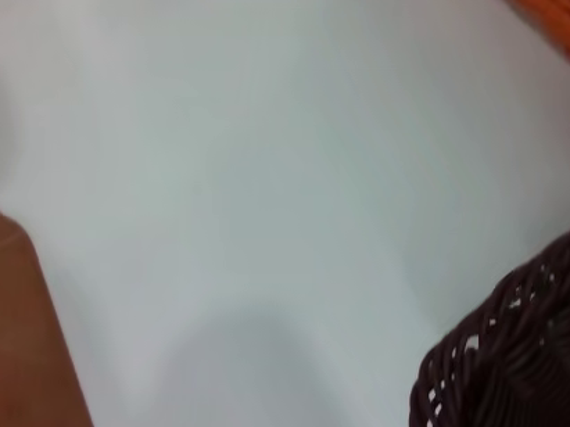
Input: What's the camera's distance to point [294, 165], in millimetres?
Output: I'd estimate 433 mm.
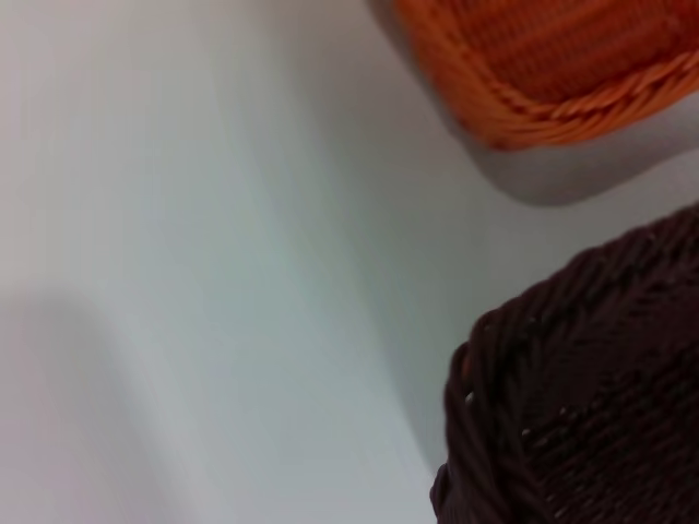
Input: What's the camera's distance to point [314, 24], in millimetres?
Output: I'd estimate 340 mm.
